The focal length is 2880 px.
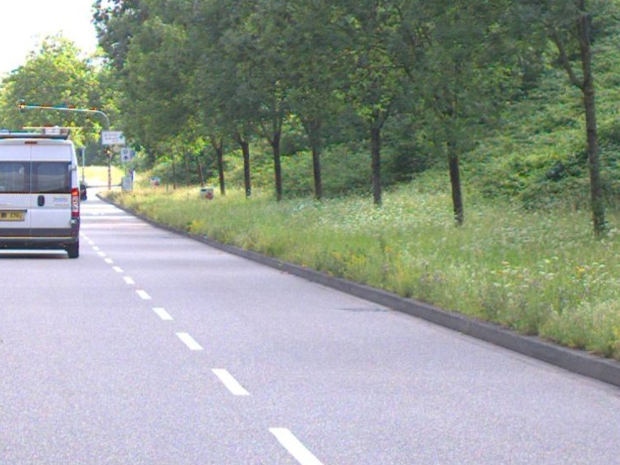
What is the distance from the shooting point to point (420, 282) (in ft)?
124

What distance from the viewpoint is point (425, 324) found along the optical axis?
3130 centimetres

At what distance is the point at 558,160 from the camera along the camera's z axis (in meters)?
68.6

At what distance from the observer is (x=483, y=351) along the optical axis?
88.1ft

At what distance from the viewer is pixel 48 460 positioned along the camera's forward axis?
16.0 metres

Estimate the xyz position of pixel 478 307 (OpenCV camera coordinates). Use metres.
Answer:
(1.87, 0.83, 32.26)

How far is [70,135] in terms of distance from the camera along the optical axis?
59.9 meters

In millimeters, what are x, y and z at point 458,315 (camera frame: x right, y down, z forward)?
(1701, 947, 33060)

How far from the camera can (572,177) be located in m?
63.5

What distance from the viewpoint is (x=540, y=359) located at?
2561 centimetres

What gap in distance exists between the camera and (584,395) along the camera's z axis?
21.7 metres
